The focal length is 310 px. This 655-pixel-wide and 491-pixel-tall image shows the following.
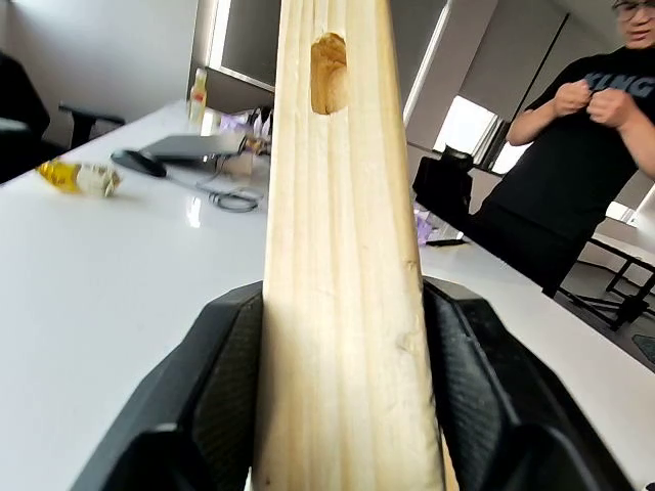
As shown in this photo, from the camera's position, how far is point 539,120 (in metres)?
1.049

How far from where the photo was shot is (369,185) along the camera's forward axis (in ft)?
0.289

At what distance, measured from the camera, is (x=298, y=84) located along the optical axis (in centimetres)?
10.5

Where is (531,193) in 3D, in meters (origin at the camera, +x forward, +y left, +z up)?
(1.045, -0.645, 0.243)

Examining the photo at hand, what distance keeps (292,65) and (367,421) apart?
11.3cm

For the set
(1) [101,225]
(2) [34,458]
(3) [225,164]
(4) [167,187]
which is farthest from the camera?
(3) [225,164]

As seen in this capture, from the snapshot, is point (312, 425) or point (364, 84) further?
point (364, 84)

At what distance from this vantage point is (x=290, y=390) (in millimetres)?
73

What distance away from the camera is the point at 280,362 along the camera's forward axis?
2.97 inches

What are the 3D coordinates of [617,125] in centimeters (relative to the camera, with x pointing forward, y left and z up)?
(86.1, -77.9, 39.5)

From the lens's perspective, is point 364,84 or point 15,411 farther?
point 15,411

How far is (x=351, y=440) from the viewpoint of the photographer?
0.219 ft

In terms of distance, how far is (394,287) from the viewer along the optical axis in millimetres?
76

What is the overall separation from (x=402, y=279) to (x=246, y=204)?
68.1 cm

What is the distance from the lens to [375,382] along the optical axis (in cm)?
6.9

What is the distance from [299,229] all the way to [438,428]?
60 mm

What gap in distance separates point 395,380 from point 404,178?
0.054 meters

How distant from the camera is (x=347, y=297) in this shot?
3.06 inches

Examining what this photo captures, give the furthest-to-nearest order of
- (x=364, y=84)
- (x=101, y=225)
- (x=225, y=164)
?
1. (x=225, y=164)
2. (x=101, y=225)
3. (x=364, y=84)

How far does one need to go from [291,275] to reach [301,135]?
4.7 cm

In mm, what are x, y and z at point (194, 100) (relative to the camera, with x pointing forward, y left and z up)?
(1290, 594, 686)

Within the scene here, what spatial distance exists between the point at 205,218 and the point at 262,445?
0.560 m

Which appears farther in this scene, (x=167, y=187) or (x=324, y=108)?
(x=167, y=187)
